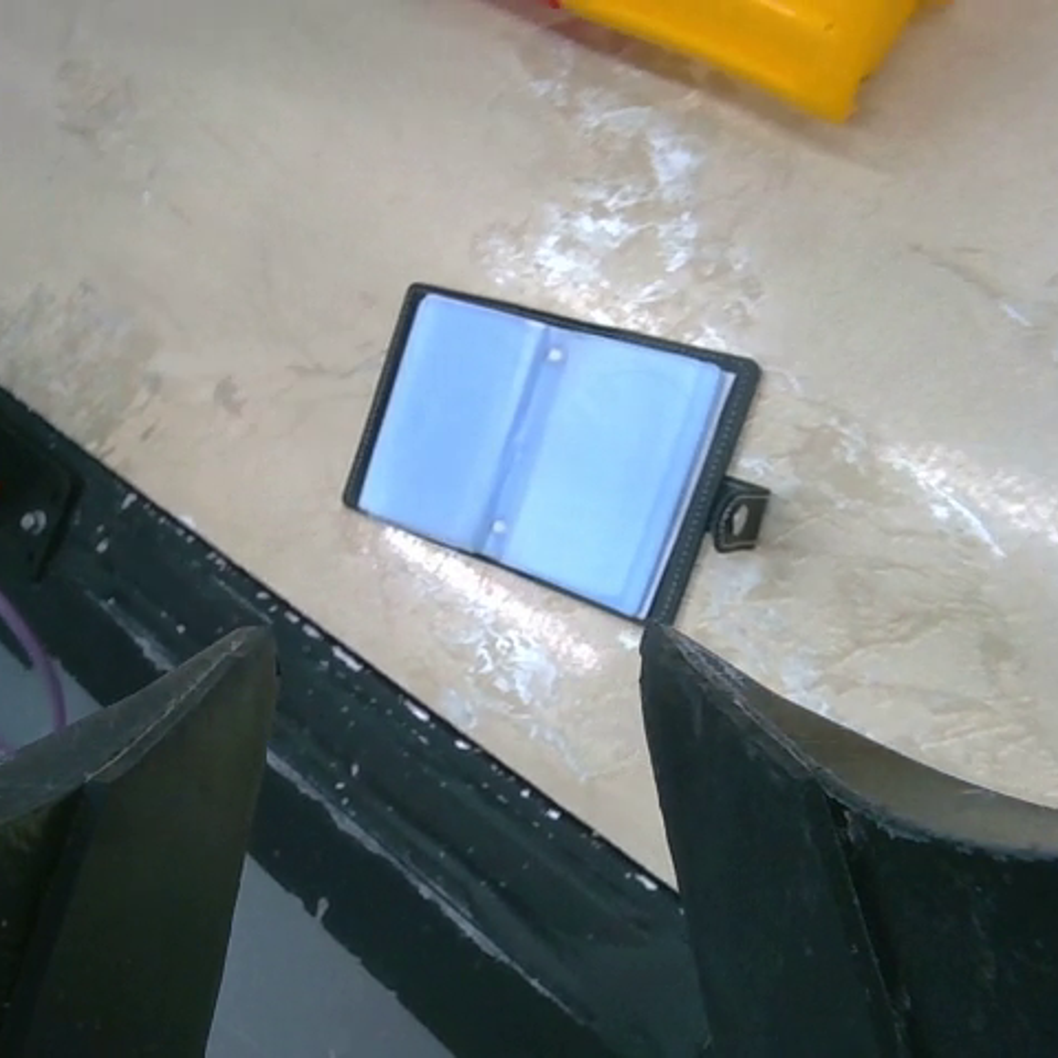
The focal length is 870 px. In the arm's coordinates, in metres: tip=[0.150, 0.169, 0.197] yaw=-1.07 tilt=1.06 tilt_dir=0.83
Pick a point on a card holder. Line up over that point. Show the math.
Card holder: at (547, 446)
Going straight down, the gripper lands at: (722, 632)
Offset right in the picture ≈ -0.064 m
Offset up in the picture ≈ 0.074 m
Picture right, in the arm's axes = (cos(yaw), sin(yaw)) = (cos(-1.07), sin(-1.07)) = (0.480, -0.877)
Picture up, in the arm's axes = (-sin(yaw), cos(yaw)) = (0.877, 0.480)
Move = offset right * picture right + offset up * picture up = -0.064 * (0.480, -0.877) + 0.074 * (0.877, 0.480) = (0.034, 0.092) m
Target = tip + move = (0.150, 0.169) + (0.034, 0.092) = (0.184, 0.261) m
Length of the move = sqrt(0.034^2 + 0.092^2) = 0.098 m
Already lined up (within 0.02 m)? 0.098 >= 0.02, so no
